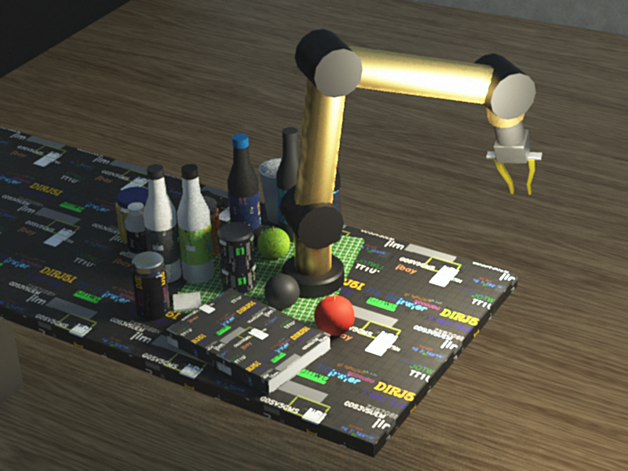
Check whether the distance from the camera to the can at pixel (237, 257) exceeds 1 m. Return a boolean.
Answer: True
Check whether the distance from the camera to the point at (235, 275) exceeds 1.5 m. Return a boolean.
Answer: True
Check whether the distance from the camera to the bottle at pixel (195, 230) exceeds 2 m. Return a boolean.
Answer: True
